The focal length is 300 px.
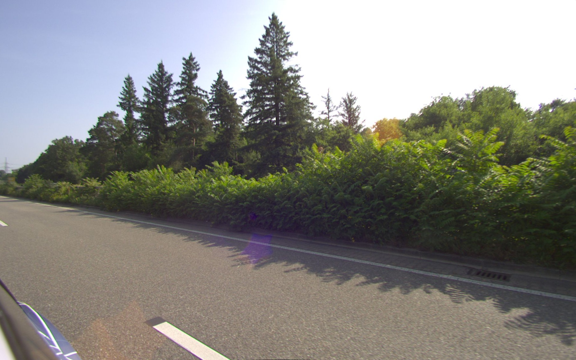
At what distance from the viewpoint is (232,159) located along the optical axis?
185ft

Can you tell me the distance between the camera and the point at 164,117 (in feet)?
222

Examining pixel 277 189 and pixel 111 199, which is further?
pixel 111 199

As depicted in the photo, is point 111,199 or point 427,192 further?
point 111,199

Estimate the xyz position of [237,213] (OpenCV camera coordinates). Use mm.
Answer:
(-1473, 1068, 9532)

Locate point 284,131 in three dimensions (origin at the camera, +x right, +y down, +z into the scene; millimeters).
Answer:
(203, -6612, 43056)

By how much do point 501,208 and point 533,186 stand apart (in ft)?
2.19

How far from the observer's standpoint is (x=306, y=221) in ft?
25.5

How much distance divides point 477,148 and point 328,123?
124ft

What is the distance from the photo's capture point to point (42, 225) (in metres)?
11.2

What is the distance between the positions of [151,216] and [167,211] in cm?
137

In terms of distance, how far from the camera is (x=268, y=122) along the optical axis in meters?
47.4

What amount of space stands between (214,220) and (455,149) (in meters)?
7.30

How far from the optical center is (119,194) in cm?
1613

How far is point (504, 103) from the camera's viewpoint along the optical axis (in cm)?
2622

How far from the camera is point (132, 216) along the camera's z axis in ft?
46.8

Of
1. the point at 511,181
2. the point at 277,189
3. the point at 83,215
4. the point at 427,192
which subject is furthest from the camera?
the point at 83,215

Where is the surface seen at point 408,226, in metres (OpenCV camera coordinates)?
(2.63, 0.97, 6.29)

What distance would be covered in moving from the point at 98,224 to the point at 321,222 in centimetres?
905

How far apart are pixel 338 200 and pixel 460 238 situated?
8.89 feet

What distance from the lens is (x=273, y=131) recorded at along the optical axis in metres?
41.1

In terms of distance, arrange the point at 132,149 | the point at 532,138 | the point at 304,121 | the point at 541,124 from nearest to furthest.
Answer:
the point at 532,138, the point at 541,124, the point at 304,121, the point at 132,149
